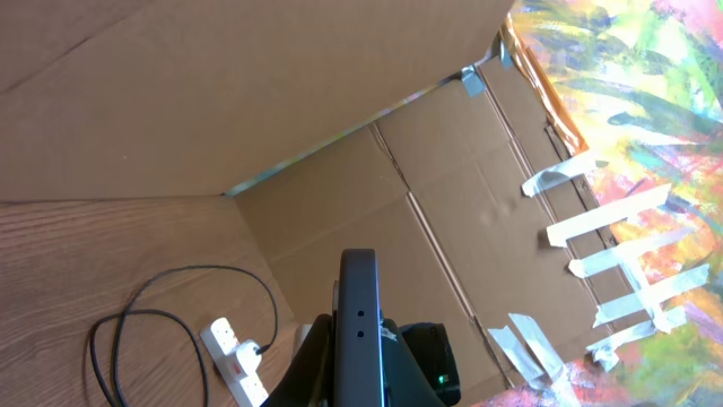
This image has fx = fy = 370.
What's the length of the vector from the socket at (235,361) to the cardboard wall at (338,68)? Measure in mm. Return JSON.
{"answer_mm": 506}
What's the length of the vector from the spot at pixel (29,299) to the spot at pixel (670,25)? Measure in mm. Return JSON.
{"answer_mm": 1378}
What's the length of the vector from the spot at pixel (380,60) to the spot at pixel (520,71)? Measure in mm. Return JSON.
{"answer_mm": 530}
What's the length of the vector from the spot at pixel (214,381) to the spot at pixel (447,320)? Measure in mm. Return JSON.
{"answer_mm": 622}
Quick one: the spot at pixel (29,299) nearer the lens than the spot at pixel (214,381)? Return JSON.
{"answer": true}
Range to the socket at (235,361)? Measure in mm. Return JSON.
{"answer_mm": 615}
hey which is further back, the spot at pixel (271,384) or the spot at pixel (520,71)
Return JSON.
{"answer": "spot at pixel (520,71)"}
